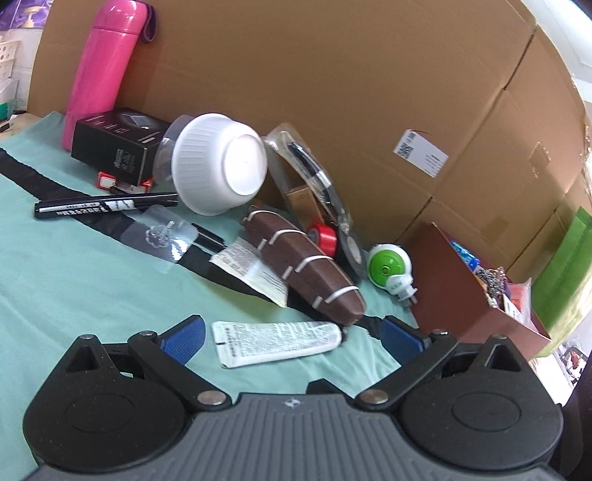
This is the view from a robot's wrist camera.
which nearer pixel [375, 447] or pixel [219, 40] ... pixel [375, 447]
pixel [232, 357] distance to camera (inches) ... 6.8
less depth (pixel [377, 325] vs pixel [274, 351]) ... pixel [274, 351]
